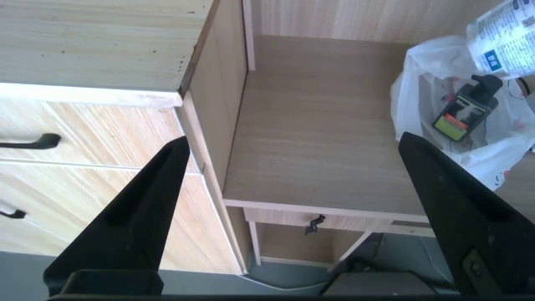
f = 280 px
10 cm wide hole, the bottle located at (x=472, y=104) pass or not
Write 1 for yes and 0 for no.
1
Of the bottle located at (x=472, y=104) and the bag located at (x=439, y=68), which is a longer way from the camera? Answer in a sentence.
The bag is the more distant one.
